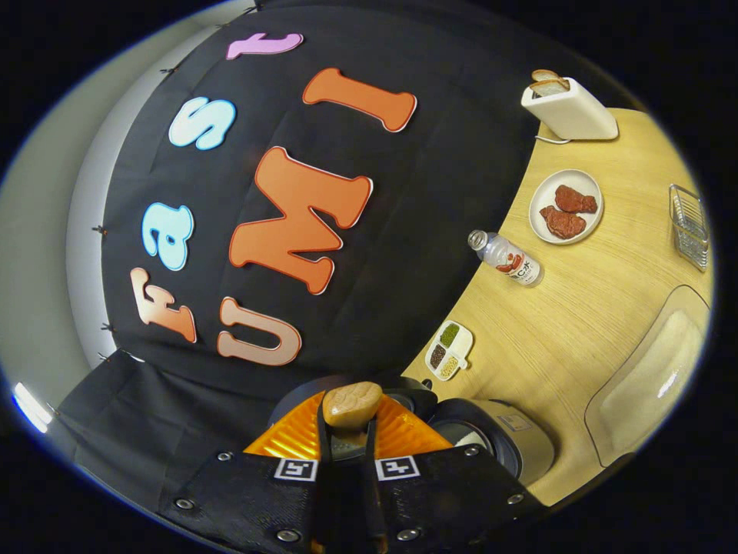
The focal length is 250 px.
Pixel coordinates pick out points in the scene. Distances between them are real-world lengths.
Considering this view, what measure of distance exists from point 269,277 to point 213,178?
1.203 feet

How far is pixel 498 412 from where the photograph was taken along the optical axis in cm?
25.8

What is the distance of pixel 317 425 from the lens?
9.6cm

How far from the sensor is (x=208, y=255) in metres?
0.609

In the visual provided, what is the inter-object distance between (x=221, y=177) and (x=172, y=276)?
0.409 metres

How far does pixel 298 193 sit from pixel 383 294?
15.51 inches

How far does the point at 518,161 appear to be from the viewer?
0.583 metres

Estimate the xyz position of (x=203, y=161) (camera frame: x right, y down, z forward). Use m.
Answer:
(-0.453, -0.379, 0.500)

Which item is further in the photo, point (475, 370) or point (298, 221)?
point (298, 221)

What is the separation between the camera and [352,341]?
77.1cm

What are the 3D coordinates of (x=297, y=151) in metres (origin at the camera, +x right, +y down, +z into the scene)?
(-0.173, -0.365, 0.528)

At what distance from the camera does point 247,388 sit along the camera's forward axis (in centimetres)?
84.5

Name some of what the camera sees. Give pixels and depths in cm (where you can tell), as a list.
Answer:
- wooden table (572, 308)
- bottle (506, 258): 40.4 cm
- toaster (568, 108)
- small sectioned dish (449, 350): 63.4 cm
- wooden spoon (351, 405): 10.2 cm
- wire holder (689, 225)

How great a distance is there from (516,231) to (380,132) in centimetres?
45.8

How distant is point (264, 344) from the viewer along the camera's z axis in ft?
2.490

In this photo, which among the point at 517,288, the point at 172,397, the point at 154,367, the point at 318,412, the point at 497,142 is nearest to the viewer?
the point at 318,412

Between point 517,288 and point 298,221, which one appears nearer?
point 517,288

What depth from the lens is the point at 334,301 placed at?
2.308 feet
